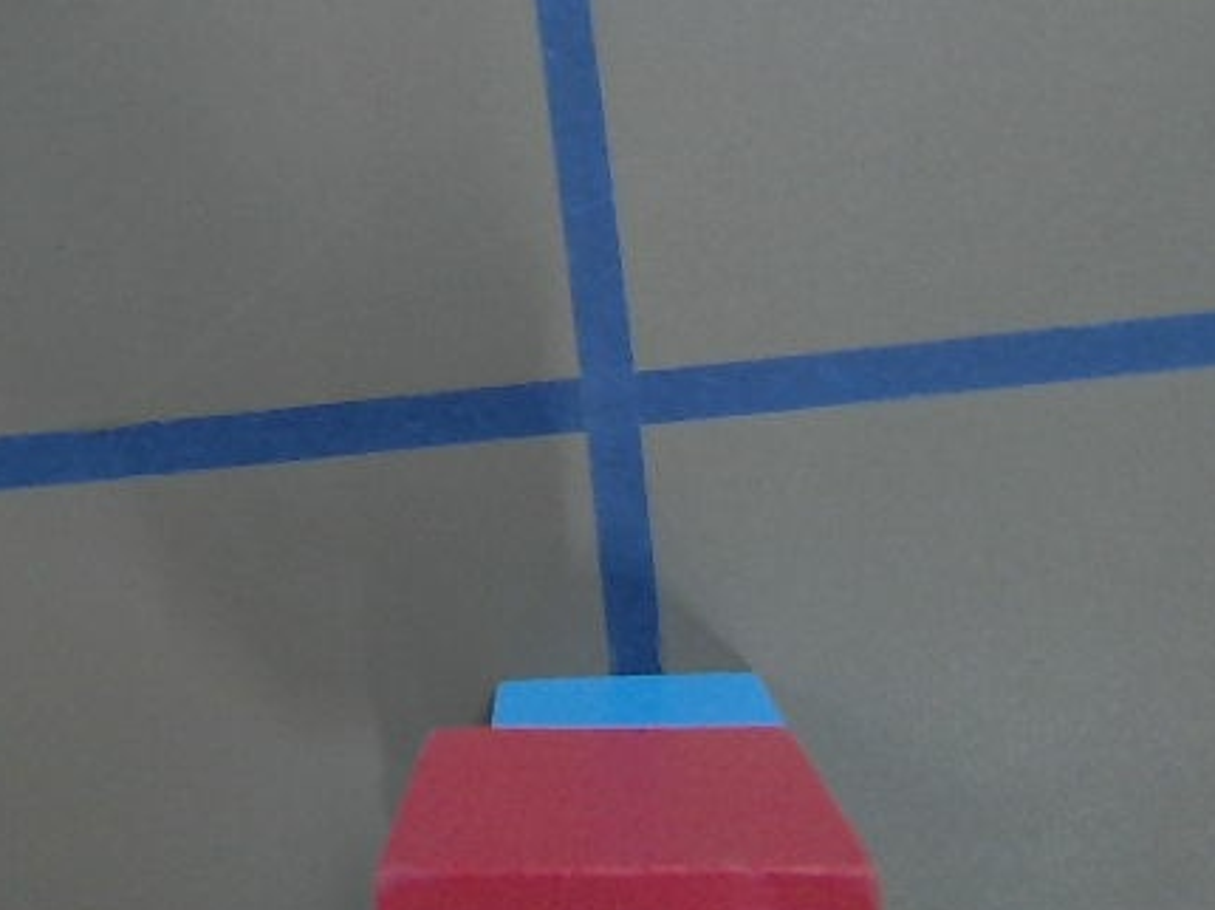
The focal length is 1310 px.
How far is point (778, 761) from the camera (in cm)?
16.4
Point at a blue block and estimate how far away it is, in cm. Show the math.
Position in the image: (673, 699)
Edges: (495, 707), (772, 698)
Apparent size = √((772 − 495)² + (707 − 698)²) = 277 px
True size ≈ 4.7 cm
Distance from the camera = focal length × true size ÷ apparent size = 1310 × 4.7 ÷ 277 = 22.2 cm
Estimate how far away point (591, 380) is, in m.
0.241
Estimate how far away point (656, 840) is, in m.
0.143
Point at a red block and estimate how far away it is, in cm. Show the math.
Position in the image: (546, 849)
Edges: (388, 847), (860, 847)
Apparent size = 860 − 388 = 472 px
True size ≈ 5.1 cm
Distance from the camera = focal length × true size ÷ apparent size = 1310 × 5.1 ÷ 472 = 14.2 cm
